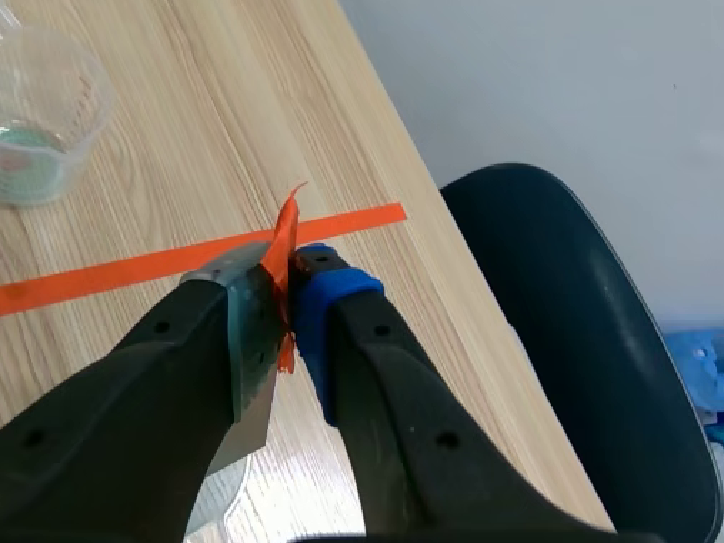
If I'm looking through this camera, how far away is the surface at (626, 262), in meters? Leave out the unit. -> 1.510
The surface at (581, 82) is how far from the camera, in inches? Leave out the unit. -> 41.2
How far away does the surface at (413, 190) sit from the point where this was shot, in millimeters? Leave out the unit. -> 590
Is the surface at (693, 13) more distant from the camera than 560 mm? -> Yes
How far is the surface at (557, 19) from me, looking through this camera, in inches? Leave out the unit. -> 37.3
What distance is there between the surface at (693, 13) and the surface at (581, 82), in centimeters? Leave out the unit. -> 20.1
